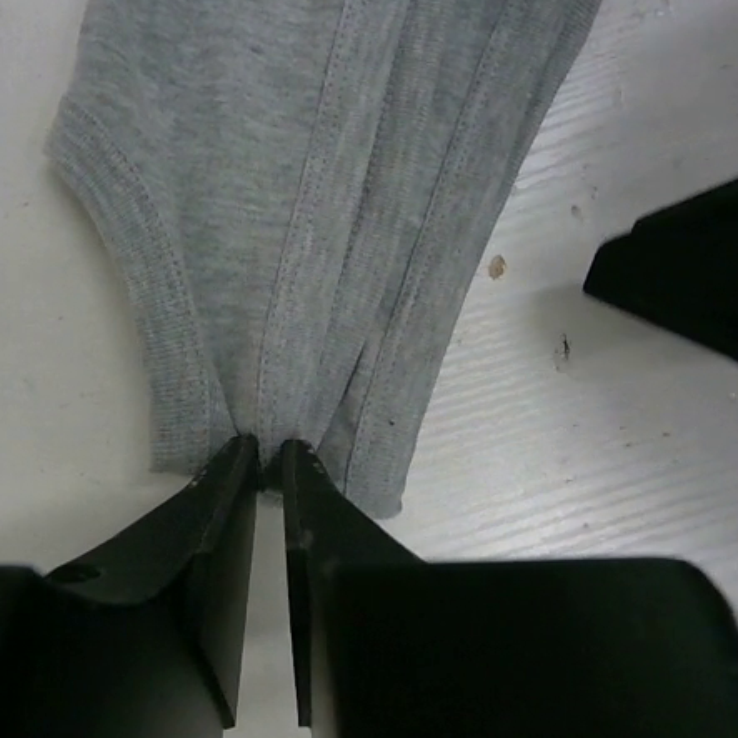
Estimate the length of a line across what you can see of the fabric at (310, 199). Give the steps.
Physical span: about 10.5 cm
Endpoints: (55, 124), (481, 250)
Apparent span = sqrt((481 - 55)^2 + (250 - 124)^2) = 444 px
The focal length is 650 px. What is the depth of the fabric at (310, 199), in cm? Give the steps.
Depth = focal length * physical span / apparent span = 650 * 10.5 / 444 = 15.4 cm
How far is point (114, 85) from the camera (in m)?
0.148
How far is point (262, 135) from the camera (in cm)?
15.1
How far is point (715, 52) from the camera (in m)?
0.160
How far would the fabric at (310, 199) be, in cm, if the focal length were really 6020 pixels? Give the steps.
Depth = focal length * physical span / apparent span = 6020 * 10.5 / 444 = 142.4 cm
